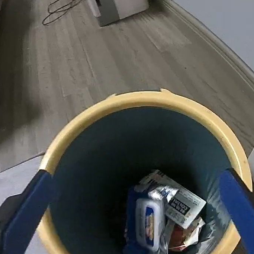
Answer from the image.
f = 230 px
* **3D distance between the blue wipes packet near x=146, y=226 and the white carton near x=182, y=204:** 84mm
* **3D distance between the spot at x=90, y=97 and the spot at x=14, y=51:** 605mm
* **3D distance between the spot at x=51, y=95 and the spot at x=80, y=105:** 138mm
